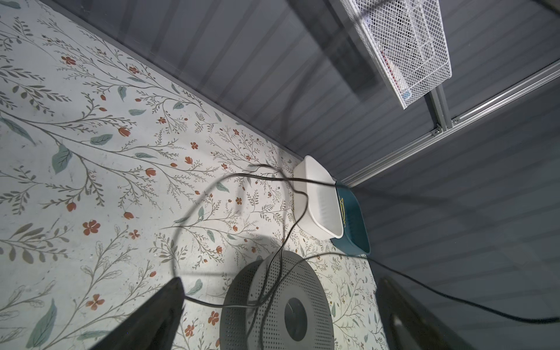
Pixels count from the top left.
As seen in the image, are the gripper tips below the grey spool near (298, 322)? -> No
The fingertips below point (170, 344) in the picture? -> No
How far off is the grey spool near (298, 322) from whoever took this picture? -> 0.321 m
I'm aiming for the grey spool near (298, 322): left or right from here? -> Right
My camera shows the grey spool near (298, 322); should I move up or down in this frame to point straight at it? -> Down
